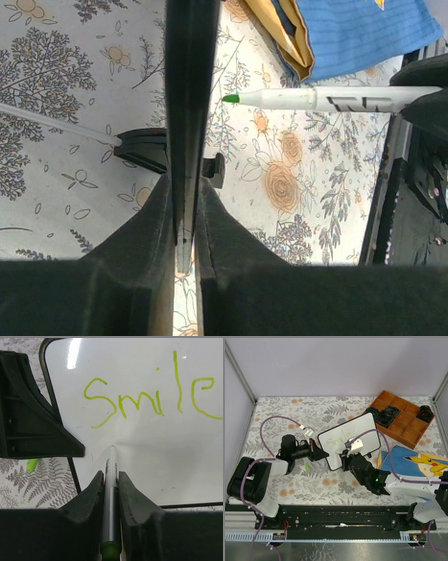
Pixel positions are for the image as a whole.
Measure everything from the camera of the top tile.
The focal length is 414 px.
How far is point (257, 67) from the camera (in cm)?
35.9
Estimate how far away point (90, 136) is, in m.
0.24
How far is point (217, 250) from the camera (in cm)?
8.1
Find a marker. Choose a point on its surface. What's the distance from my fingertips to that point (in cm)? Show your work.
Where the fingertips would meet: pixel (186, 184), depth ≈ 14.9 cm
Marker: pixel (322, 99), depth ≈ 15.7 cm
Forward = object depth - fingertip depth = 15.7 - 14.9 = 0.8 cm
Right of the fingertips ≈ 5.1 cm
Down from the fingertips ≈ -3.1 cm
Distance = √(forward² + right² + down²) = √(0.8² + 5.1² + (-3.1)²) = 6.0 cm
